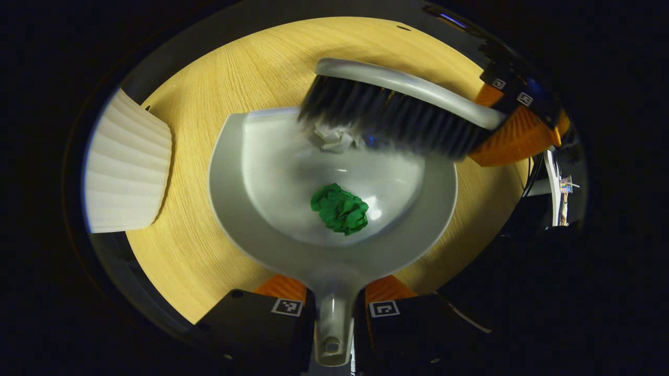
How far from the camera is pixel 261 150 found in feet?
0.522

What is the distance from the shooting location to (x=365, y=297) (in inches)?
3.09

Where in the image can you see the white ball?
[334,140]

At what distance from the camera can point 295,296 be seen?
0.258 ft

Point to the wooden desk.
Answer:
(177, 251)

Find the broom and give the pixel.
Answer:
(397, 109)

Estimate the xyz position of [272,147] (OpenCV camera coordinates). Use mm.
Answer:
(-63, -51, 159)

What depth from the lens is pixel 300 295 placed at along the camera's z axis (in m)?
0.080

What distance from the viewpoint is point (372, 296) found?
79mm

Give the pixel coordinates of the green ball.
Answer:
[339, 208]

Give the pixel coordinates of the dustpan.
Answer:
[292, 245]

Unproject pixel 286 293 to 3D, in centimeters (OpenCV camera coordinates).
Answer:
(-2.9, 7.1, 8.1)

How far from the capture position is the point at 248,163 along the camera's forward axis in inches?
6.23

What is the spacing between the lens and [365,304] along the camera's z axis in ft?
0.237

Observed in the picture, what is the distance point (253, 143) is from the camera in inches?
6.17

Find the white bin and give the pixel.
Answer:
(125,167)
